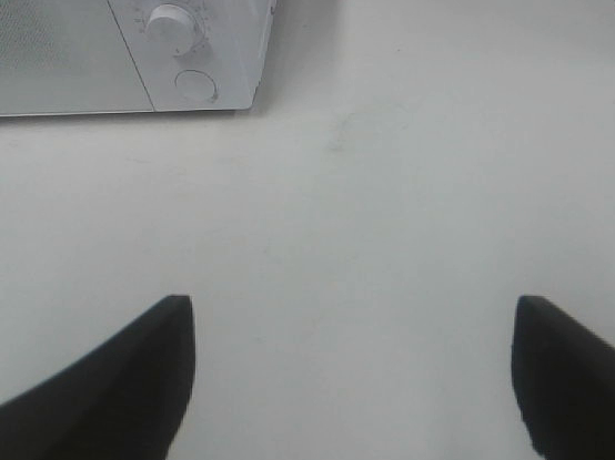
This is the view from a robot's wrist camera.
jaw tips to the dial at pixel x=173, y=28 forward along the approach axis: 357mm
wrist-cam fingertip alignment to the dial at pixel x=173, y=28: left: 136mm; up: 34mm
